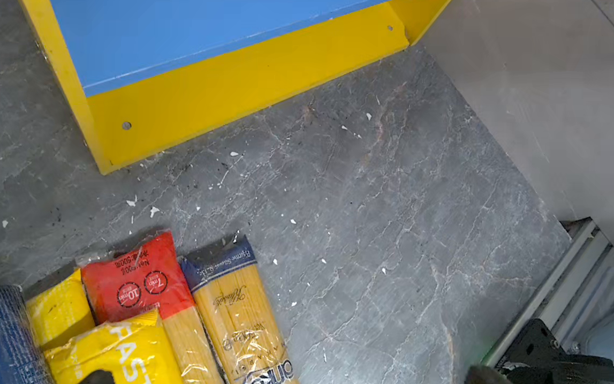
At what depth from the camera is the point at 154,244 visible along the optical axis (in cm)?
34.4

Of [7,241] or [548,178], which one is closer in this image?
[7,241]

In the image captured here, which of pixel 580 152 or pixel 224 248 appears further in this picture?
pixel 580 152

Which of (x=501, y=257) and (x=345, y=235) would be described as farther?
(x=501, y=257)

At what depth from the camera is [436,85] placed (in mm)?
589

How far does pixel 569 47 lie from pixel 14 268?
71.7 cm

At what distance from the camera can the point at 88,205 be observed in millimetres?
361

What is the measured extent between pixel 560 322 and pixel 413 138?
0.307 m

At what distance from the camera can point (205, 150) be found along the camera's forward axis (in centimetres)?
42.3

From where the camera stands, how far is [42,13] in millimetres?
189

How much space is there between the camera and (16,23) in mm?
397

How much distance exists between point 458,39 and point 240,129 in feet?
1.404

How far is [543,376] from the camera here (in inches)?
14.64

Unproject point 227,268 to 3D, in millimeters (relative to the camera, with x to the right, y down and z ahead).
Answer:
(-81, 70, 357)

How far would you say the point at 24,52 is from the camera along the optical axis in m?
0.389

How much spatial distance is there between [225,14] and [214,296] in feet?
0.803

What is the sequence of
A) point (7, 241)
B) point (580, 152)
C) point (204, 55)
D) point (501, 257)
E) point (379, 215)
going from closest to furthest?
point (204, 55)
point (7, 241)
point (379, 215)
point (501, 257)
point (580, 152)

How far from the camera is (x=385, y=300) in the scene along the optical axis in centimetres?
43.6

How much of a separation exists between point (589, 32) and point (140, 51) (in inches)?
22.11

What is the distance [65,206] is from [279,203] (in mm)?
225

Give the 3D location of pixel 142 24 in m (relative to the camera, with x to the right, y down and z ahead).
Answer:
(-0.135, -0.128, 0.286)

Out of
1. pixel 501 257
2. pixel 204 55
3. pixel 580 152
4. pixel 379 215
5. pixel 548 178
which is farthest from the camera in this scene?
pixel 548 178

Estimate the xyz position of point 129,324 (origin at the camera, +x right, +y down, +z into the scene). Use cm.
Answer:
(-14.9, 10.3, 29.5)
